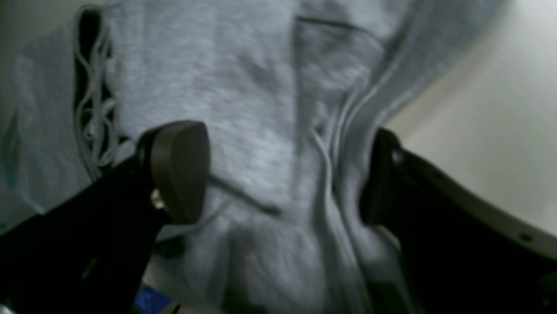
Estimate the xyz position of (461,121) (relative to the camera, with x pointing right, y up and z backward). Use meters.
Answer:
(0.068, 0.013, -0.089)

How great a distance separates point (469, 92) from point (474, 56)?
12 mm

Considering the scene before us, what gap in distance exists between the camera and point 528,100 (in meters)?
0.078

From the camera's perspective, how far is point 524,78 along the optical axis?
0.078 m

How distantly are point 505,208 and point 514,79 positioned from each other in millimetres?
46

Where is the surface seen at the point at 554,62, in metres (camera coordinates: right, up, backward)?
(0.087, 0.030, -0.074)

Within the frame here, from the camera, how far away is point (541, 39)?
0.244ft

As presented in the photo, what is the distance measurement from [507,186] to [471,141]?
0.066 feet

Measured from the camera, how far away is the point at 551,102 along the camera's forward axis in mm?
76

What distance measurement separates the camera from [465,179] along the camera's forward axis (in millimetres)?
92

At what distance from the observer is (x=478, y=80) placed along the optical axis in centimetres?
8.5

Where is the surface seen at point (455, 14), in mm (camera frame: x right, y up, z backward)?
(65, 53, -87)

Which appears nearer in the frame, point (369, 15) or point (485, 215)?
point (485, 215)

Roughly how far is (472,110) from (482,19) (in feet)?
0.103

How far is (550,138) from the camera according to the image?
0.077 metres

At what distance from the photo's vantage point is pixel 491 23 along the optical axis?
81 mm

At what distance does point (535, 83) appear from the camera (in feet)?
0.251

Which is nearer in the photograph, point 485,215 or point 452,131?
point 485,215

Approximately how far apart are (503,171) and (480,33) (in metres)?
0.050

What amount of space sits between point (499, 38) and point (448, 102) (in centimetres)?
2.5
